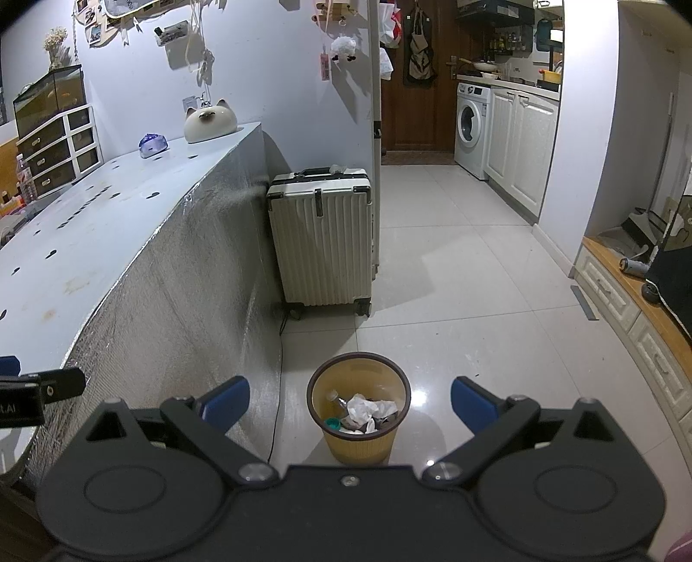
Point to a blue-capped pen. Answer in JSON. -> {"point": null}
Give the pixel coordinates of the yellow ribbed plastic bin. Answer in JSON. -> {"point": [357, 406]}
Distance of the point at (525, 302) relative to the point at (129, 335), in cm? A rough figure will do. Answer in JSON. -> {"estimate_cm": 147}
Camera distance of the point at (487, 327), in cm? A rough figure will do. Answer in JSON. -> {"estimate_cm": 123}
